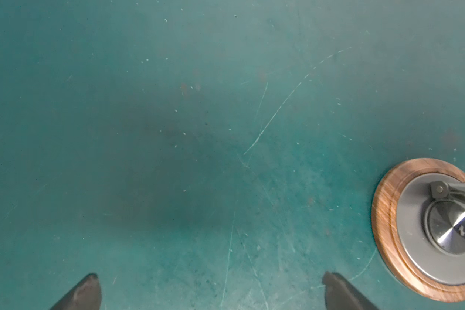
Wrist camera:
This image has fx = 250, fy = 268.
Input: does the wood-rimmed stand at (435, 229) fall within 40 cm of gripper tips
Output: yes
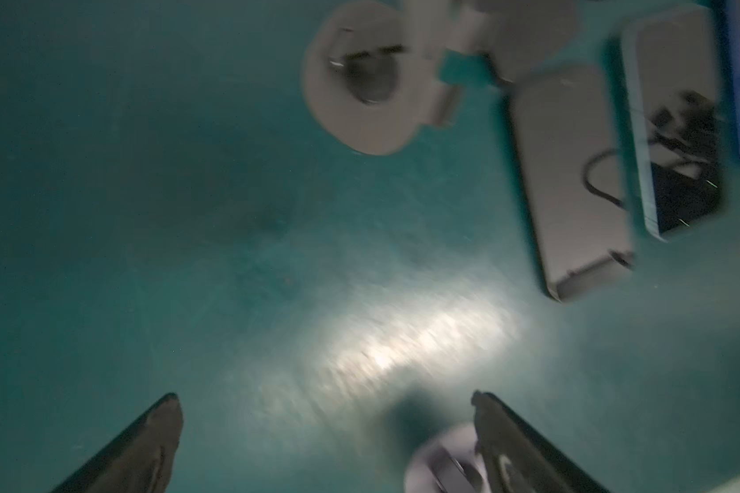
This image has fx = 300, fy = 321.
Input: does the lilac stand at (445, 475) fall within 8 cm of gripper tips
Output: no
